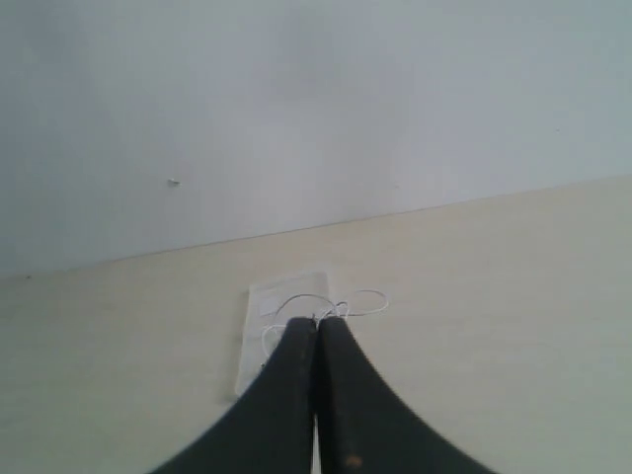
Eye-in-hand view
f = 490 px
Question: Is the camera more than 400 millimetres away from the case located at x=259, y=307? Answer yes or no.
Answer: yes

Question: How much is the distance from the case located at x=259, y=307 to point x=317, y=278?
Answer: 85 millimetres

Question: What's the distance to point x=526, y=40 from the camera position?
Answer: 540 millimetres

Question: What's the depth to point x=456, y=319?
Answer: 510 millimetres

